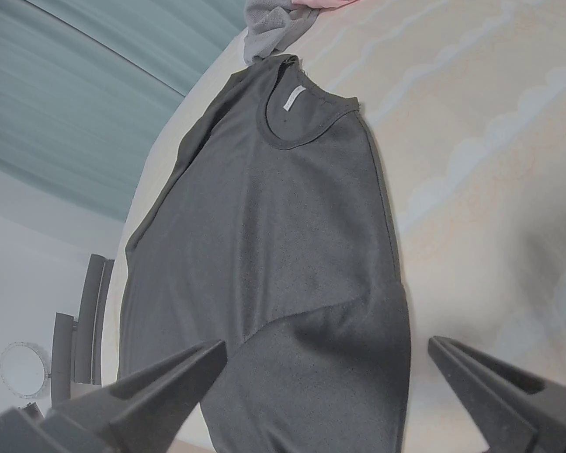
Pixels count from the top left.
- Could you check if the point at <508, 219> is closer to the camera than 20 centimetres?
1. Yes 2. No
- 1
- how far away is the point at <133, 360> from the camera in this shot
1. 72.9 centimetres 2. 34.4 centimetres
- 2
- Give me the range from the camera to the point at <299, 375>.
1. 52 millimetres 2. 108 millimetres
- 2
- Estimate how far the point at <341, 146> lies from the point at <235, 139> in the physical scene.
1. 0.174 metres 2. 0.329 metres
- 1
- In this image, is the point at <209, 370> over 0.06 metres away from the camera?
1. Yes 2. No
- 1
